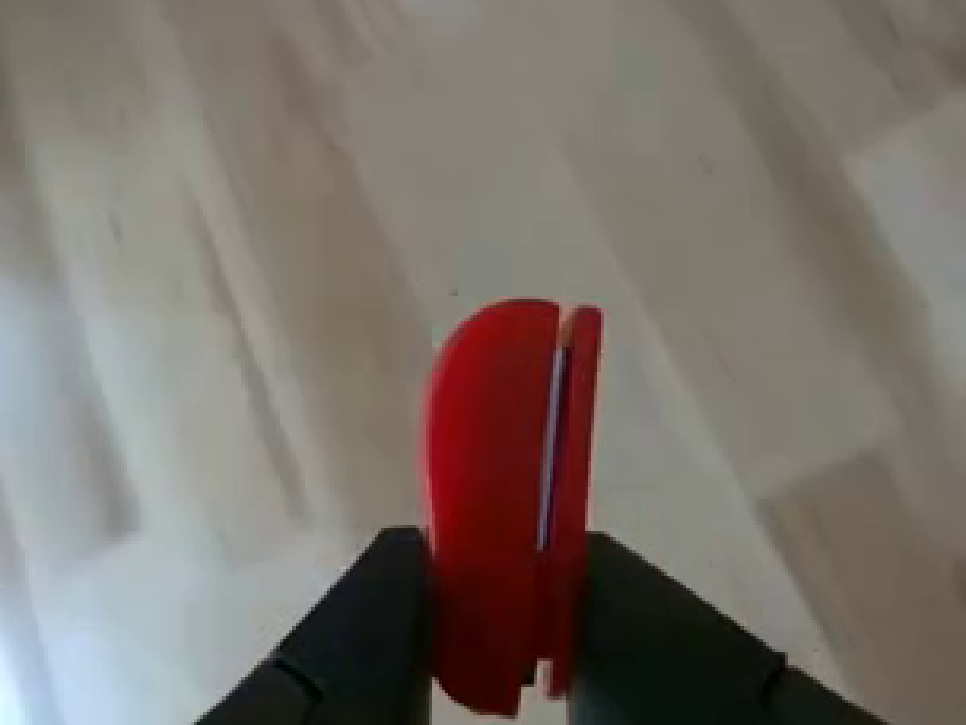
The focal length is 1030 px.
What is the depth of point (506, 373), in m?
0.099
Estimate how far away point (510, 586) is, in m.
0.094
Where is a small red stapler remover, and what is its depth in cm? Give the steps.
Location: (500, 504)
Endpoints: (487, 714), (518, 299)
Apparent size = sqrt((518 - 487)**2 + (714 - 299)**2) = 416 px
True size ~ 4.0 cm
Distance = focal length * true size / apparent size = 1030 * 4.0 / 416 = 9.9 cm
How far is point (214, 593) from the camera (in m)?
0.246
